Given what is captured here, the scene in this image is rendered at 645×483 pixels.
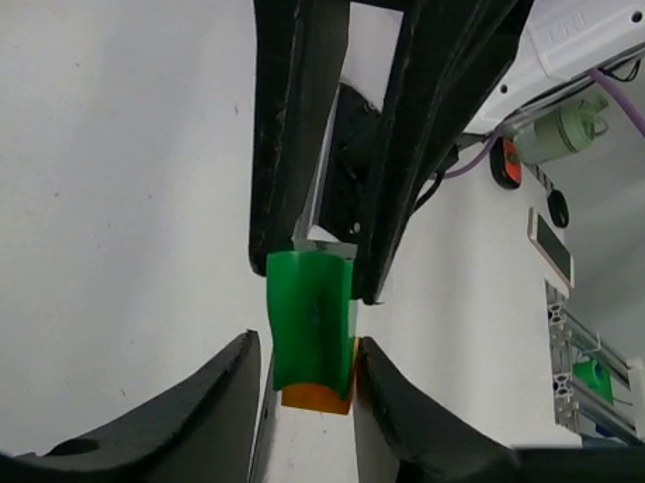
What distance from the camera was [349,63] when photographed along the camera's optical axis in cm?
66.0

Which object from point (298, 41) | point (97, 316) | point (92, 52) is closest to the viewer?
point (298, 41)

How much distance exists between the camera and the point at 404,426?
0.273ft

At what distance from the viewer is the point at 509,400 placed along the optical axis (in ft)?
2.30

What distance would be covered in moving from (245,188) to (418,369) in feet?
0.90

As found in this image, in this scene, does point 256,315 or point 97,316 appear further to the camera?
point 256,315

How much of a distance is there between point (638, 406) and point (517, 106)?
28.64 inches

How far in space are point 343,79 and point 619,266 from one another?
3.280 feet

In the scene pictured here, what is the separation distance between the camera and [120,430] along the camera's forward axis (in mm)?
81

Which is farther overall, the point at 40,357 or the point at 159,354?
the point at 159,354

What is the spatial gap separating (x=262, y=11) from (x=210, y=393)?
0.07 m

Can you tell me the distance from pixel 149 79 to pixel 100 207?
0.13 m

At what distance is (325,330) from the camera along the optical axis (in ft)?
0.34

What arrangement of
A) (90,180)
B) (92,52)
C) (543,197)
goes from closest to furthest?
(90,180)
(92,52)
(543,197)

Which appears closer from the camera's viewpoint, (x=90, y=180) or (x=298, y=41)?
(x=298, y=41)

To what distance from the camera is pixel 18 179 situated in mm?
347

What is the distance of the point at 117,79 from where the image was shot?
1.398 ft

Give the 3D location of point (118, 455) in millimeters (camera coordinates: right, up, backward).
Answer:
(-26, -27, -68)

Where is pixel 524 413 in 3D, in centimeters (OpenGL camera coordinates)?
(27.1, -23.0, -71.7)

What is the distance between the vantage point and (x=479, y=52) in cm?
12.8

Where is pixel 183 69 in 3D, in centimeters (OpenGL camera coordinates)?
(-11.8, 14.6, -47.9)

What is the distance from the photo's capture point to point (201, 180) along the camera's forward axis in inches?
17.80

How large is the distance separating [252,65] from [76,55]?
180mm
